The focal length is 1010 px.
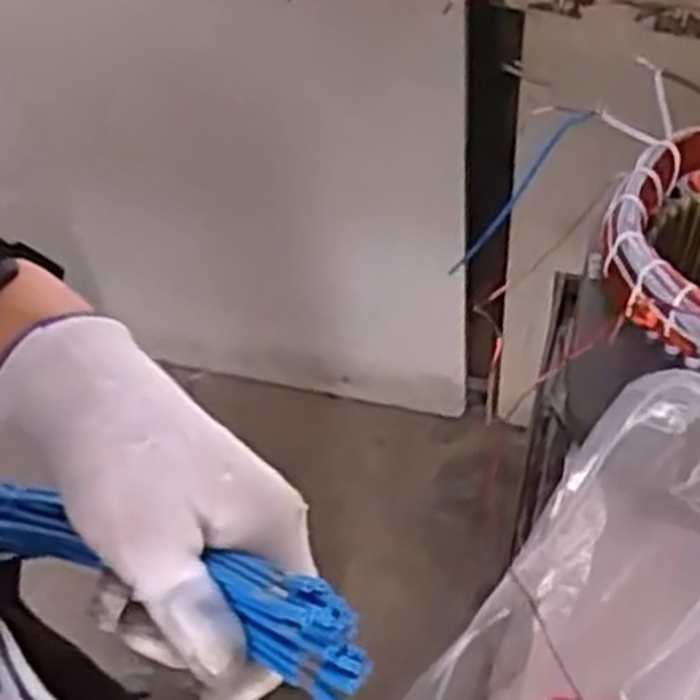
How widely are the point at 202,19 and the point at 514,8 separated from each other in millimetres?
348

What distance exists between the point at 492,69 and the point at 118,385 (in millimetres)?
793

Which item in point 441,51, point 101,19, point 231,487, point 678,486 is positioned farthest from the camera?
point 101,19

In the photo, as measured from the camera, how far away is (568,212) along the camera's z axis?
1.11 m

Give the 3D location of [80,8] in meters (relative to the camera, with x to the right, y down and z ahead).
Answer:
(-0.290, -0.377, 1.182)

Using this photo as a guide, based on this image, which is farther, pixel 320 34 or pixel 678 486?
pixel 320 34

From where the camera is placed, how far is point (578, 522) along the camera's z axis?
1.395 ft

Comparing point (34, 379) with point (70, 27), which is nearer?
point (34, 379)

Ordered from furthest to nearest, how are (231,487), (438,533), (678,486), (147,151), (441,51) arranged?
1. (438,533)
2. (147,151)
3. (441,51)
4. (678,486)
5. (231,487)

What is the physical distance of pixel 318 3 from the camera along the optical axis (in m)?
1.02

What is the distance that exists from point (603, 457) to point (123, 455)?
0.641 ft

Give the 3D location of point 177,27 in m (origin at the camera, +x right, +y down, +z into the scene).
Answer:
(-0.180, -0.347, 1.136)

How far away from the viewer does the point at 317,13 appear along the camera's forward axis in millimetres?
1030

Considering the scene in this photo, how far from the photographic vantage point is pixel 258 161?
4.204 ft

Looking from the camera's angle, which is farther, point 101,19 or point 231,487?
point 101,19

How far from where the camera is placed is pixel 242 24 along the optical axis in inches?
43.01

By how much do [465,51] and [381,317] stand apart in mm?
500

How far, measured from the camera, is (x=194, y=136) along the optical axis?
1.29m

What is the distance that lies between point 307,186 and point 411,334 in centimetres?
27.8

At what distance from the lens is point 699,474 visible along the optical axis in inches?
16.01

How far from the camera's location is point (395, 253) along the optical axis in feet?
4.34

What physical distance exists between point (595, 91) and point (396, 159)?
0.886ft

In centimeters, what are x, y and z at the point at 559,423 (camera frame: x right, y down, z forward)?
(11.6, 4.1, 55.1)
